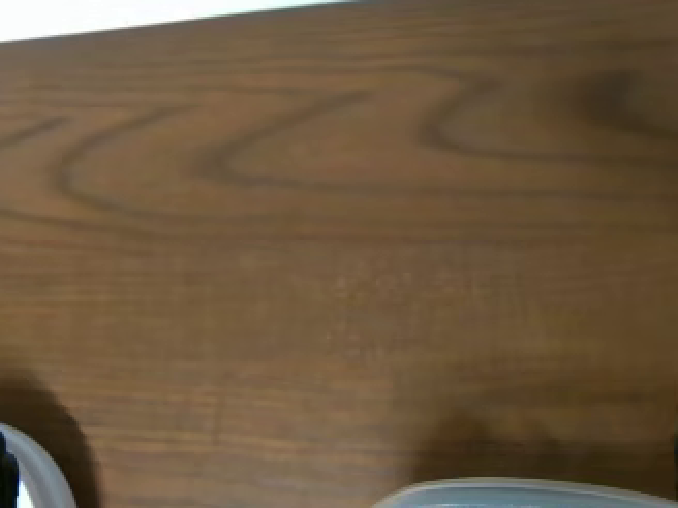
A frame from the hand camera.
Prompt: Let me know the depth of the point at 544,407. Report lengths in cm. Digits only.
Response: 33.4

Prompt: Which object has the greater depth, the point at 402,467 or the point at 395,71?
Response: point at 395,71

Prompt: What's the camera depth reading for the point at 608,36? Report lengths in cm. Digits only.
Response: 38.3

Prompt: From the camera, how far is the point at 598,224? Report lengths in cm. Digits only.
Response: 35.4

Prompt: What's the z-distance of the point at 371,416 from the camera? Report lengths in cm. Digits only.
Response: 35.1

